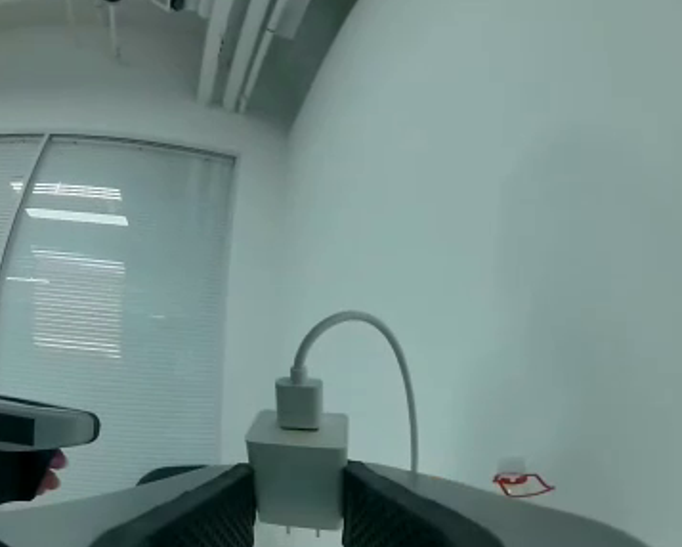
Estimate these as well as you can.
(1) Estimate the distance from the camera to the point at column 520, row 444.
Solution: 30.4 centimetres
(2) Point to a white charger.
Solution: column 300, row 471
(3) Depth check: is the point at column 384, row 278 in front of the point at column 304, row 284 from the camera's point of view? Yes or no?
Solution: yes
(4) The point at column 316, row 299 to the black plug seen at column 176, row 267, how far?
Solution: not found
